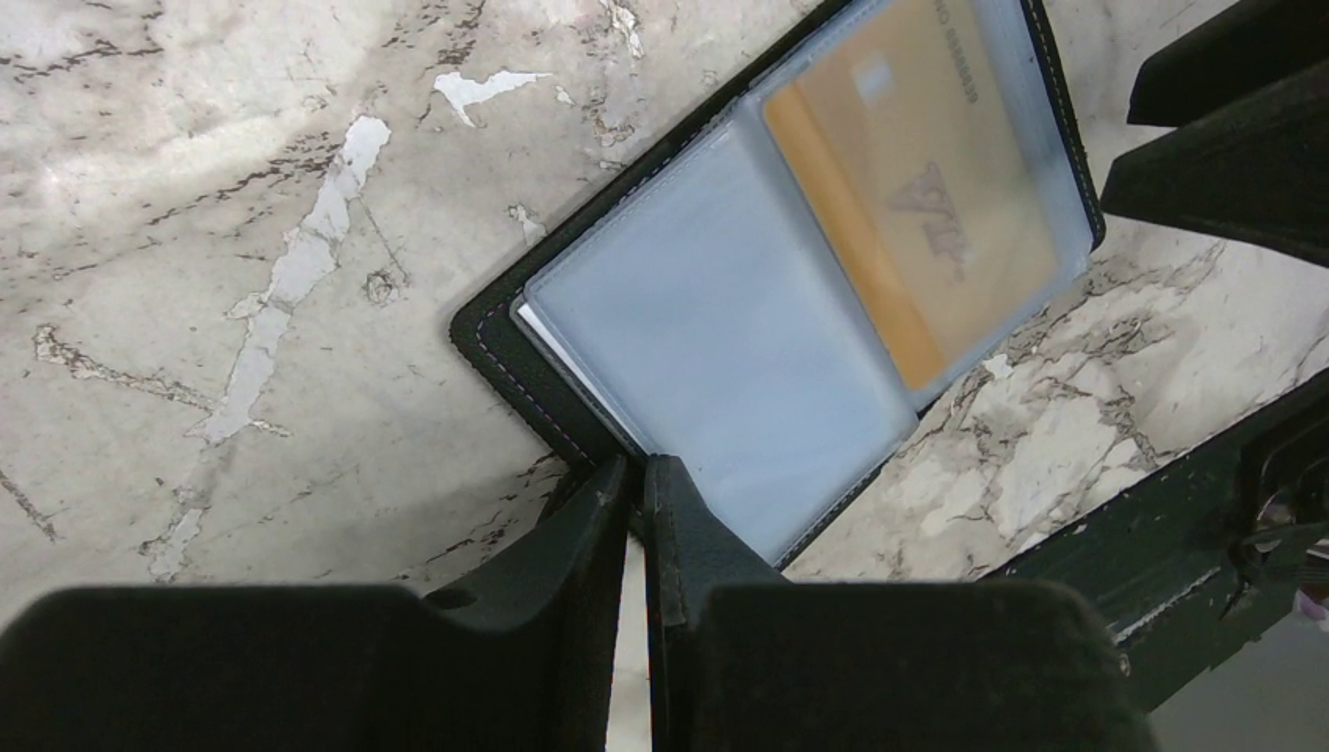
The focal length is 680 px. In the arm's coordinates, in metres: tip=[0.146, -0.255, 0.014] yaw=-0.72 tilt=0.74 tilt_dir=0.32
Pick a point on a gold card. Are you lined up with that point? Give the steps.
Gold card: at (887, 124)
Going straight down, the gripper lands at: (625, 458)
Error right in the image ≈ 0.061 m
Error up in the image ≈ 0.073 m
Image right, in the arm's axes = (cos(yaw), sin(yaw)) = (cos(-0.72), sin(-0.72)) = (0.752, -0.659)
Image up, in the arm's axes = (-sin(yaw), cos(yaw)) = (0.659, 0.752)
Move = error right * image right + error up * image up = 0.061 * (0.752, -0.659) + 0.073 * (0.659, 0.752) = (0.094, 0.015) m
New position = tip + move = (0.146, -0.255) + (0.094, 0.015) = (0.240, -0.240) m
Length of the move = sqrt(0.094^2 + 0.015^2) = 0.095 m
Lined up (within 0.02 m)? 0.095 >= 0.02, so no
